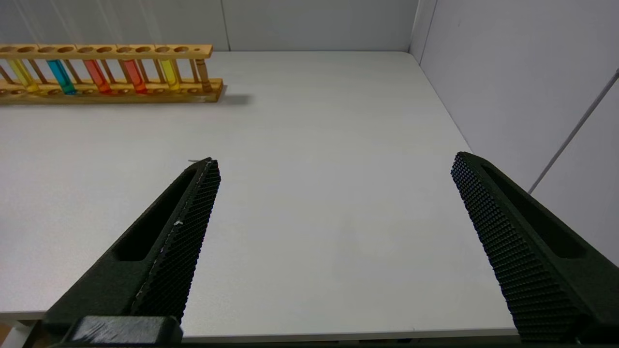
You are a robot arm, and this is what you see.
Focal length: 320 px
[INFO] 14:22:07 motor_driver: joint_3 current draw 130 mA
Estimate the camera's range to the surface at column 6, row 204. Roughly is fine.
about 31 cm
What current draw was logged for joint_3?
The logged current draw for joint_3 was 130 mA.
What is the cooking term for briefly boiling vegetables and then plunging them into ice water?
Blanching
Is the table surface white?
Yes, it's white.
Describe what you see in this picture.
Two black gripper fingers reach over a mostly empty white table, with a wooden rack holding colorful tubes at the back left.
